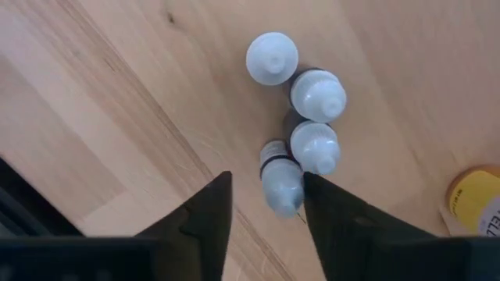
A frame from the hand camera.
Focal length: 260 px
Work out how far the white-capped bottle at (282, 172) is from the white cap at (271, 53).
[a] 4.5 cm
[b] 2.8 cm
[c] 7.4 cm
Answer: [a]
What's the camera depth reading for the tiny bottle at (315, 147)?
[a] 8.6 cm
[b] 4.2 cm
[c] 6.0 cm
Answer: [a]
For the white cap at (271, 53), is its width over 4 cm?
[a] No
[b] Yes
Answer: [a]
